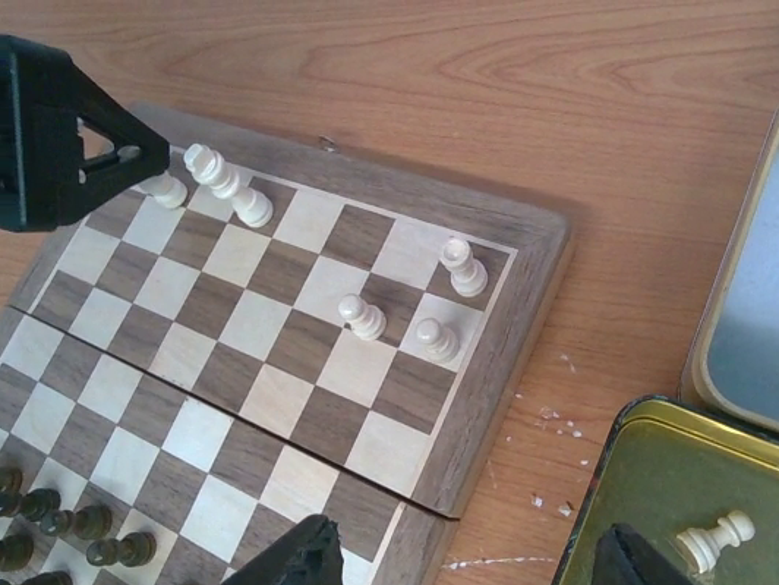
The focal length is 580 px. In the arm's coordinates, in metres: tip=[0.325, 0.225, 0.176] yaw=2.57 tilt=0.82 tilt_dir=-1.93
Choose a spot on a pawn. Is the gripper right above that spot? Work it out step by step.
Pawn: at (702, 543)
Where the gripper would land: (561, 537)
Error right in the image ≈ 0.056 m
Error up in the image ≈ -0.002 m
Image right, in the arm's axes = (cos(yaw), sin(yaw)) = (cos(2.57), sin(2.57)) = (-0.841, 0.541)
Image up, in the arm's axes = (-sin(yaw), cos(yaw)) = (-0.541, -0.841)
Move = error right × image right + error up × image up = 0.056 × (-0.841, 0.541) + (-0.002) × (-0.541, -0.841) = (-0.046, 0.032) m
Target = tip + move = (0.325, 0.225) + (-0.046, 0.032) = (0.279, 0.257) m
Length of the move = √((-0.046)² + 0.032²) = 0.056 m
Lined up (within 0.02 m)? 0.056 ≥ 0.02, so no
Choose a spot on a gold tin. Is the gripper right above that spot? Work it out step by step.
Gold tin: at (678, 465)
Where the gripper would land: (561, 537)
Error right in the image ≈ 0.052 m
Error up in the image ≈ 0.029 m
Image right, in the arm's axes = (cos(yaw), sin(yaw)) = (cos(2.57), sin(2.57)) = (-0.841, 0.541)
Image up, in the arm's axes = (-sin(yaw), cos(yaw)) = (-0.541, -0.841)
Move = error right × image right + error up × image up = 0.052 × (-0.841, 0.541) + 0.029 × (-0.541, -0.841) = (-0.059, 0.004) m
Target = tip + move = (0.325, 0.225) + (-0.059, 0.004) = (0.266, 0.229) m
Length of the move = √((-0.059)² + 0.004²) = 0.059 m
Lined up (within 0.02 m)? 0.059 ≥ 0.02, so no
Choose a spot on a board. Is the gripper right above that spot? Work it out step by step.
Board: at (220, 307)
Where the gripper would land: (561, 537)
Error right in the image ≈ -0.162 m
Error up in the image ≈ 0.112 m
Image right, in the arm's axes = (cos(yaw), sin(yaw)) = (cos(2.57), sin(2.57)) = (-0.841, 0.541)
Image up, in the arm's axes = (-sin(yaw), cos(yaw)) = (-0.541, -0.841)
Move = error right × image right + error up × image up = -0.162 × (-0.841, 0.541) + 0.112 × (-0.541, -0.841) = (0.076, -0.182) m
Target = tip + move = (0.325, 0.225) + (0.076, -0.182) = (0.401, 0.043) m
Length of the move = √(0.076² + (-0.182)²) = 0.197 m
Lined up (within 0.02 m)? 0.197 ≥ 0.02, so no
